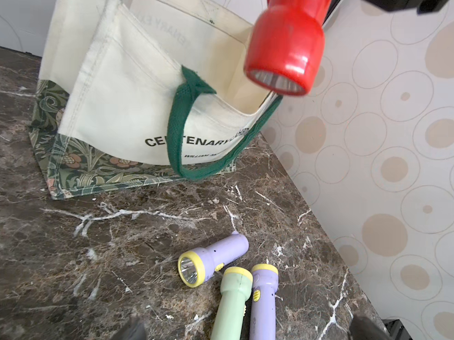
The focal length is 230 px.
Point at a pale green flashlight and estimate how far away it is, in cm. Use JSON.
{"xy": [237, 278], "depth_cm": 32.7}
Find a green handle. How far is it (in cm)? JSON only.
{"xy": [196, 86], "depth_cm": 20.2}
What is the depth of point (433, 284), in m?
0.534
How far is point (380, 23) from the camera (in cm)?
55.8
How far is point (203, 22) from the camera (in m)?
0.398
